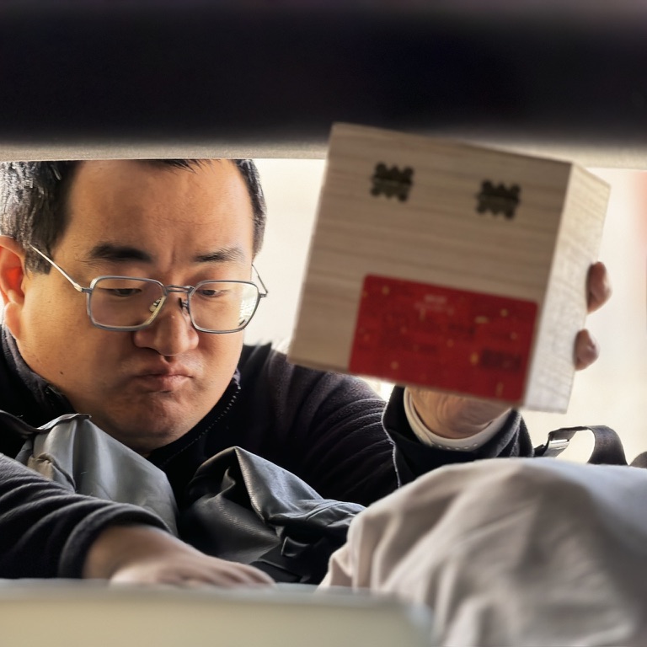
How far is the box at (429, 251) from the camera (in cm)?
162.4
